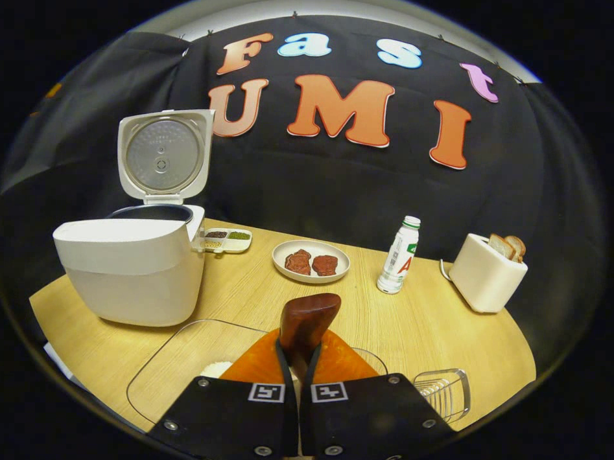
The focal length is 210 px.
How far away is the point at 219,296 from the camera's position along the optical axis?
37.8 centimetres

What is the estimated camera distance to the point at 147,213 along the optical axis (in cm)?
37.3

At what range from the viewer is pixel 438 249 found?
2.349 ft

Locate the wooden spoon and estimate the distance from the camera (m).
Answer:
(307, 322), 0.094 m

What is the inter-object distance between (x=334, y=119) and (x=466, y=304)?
75.8cm

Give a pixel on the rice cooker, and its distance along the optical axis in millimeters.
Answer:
(131,271), 185 millimeters

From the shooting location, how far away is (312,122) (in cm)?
64.2

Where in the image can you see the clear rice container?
[165, 367]

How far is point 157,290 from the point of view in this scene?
215mm

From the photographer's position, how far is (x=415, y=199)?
67.3 cm

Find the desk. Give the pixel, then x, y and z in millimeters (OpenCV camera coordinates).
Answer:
(437, 335), at (262, 232, 303)

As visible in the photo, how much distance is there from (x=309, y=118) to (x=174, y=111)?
47.2 cm

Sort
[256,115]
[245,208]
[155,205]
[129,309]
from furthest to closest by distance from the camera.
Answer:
1. [245,208]
2. [256,115]
3. [155,205]
4. [129,309]

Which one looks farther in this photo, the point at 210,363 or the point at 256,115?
the point at 256,115

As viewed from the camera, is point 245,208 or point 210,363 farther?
point 245,208

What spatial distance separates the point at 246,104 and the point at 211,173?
1.189 ft

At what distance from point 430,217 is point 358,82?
614 millimetres

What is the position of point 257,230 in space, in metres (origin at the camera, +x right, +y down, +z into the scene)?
(-0.185, 0.004, 0.765)

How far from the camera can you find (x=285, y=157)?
27.98 inches

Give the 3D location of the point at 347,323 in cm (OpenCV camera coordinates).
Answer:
(7.7, 19.5, 34.6)

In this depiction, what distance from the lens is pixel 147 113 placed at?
585mm
